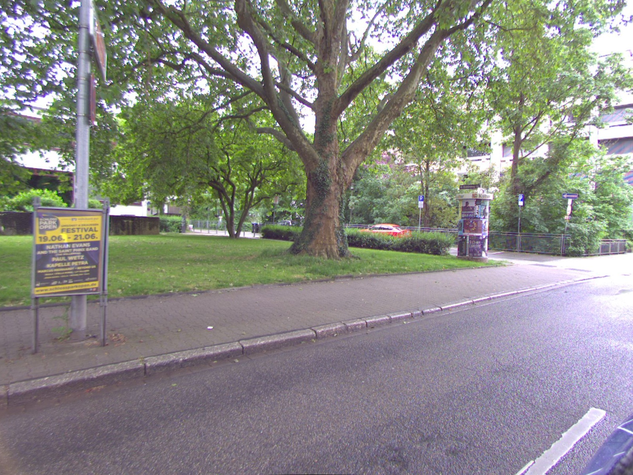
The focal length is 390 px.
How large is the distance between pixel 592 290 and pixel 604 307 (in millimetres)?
2905

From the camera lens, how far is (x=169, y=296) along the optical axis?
713 centimetres

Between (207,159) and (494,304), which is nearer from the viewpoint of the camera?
(494,304)

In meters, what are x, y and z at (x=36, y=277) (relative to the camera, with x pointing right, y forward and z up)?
(-2.96, 4.15, -0.41)

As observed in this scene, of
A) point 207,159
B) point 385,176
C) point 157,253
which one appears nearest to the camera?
point 157,253

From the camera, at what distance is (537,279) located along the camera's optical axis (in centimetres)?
1207

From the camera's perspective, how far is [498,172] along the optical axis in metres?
35.8

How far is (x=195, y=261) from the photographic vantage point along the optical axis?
11.3m

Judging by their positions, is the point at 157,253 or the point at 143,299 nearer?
the point at 143,299

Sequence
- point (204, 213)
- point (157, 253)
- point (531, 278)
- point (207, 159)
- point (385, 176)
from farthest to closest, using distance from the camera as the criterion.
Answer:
point (204, 213) → point (385, 176) → point (207, 159) → point (157, 253) → point (531, 278)

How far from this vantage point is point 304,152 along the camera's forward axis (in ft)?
38.4

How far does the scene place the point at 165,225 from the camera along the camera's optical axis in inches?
1361

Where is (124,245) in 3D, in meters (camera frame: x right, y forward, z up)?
(-7.54, 15.35, -0.29)

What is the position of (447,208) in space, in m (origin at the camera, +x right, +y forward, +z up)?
(11.37, 34.21, 2.47)

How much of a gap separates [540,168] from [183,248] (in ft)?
73.6

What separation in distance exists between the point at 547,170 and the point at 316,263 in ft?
66.7

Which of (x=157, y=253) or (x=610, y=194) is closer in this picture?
(x=157, y=253)

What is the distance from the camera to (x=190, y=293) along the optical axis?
294 inches

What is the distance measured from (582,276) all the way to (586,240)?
11.0 m

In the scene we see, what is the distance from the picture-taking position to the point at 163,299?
22.6 feet

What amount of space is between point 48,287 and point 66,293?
0.18 metres

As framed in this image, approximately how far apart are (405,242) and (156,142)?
13428 millimetres

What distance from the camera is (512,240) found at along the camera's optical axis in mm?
25776
